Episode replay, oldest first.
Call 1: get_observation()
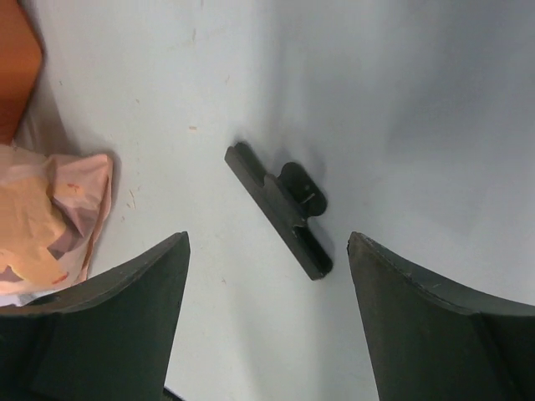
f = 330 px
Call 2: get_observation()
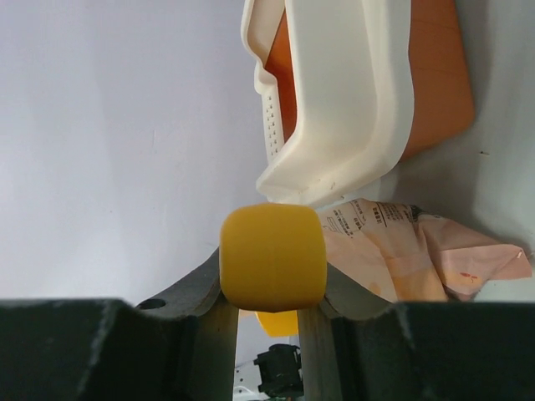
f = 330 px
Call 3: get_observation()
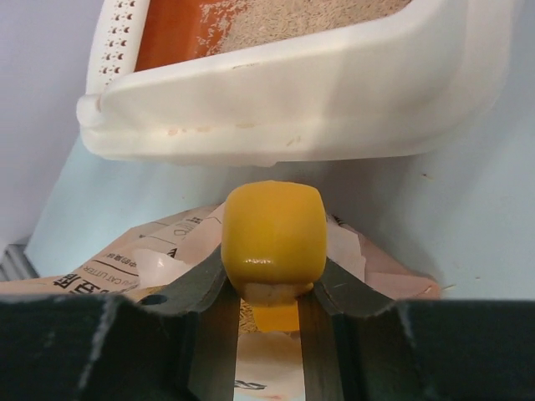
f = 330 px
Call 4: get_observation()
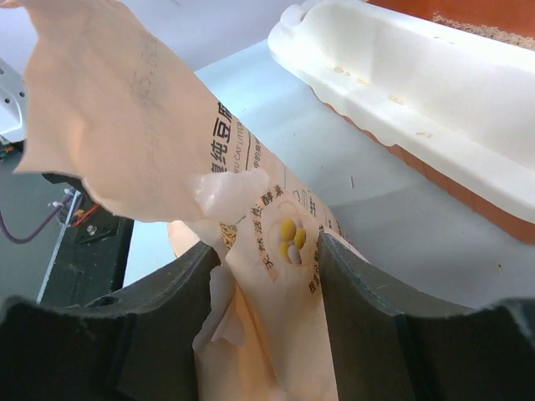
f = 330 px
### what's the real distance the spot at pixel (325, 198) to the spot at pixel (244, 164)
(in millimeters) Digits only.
236

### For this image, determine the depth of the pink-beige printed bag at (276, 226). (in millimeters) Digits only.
139

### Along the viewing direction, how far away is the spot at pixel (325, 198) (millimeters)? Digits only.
366

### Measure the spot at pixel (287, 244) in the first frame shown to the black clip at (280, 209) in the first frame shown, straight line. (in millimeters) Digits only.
26

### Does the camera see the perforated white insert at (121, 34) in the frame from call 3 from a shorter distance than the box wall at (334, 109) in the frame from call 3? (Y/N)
N

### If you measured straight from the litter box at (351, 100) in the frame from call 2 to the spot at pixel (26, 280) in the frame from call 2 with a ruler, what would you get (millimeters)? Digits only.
875

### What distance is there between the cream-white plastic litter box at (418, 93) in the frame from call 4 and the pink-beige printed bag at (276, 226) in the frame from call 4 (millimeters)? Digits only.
161

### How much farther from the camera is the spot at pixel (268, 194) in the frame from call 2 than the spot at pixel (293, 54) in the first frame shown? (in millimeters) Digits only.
298

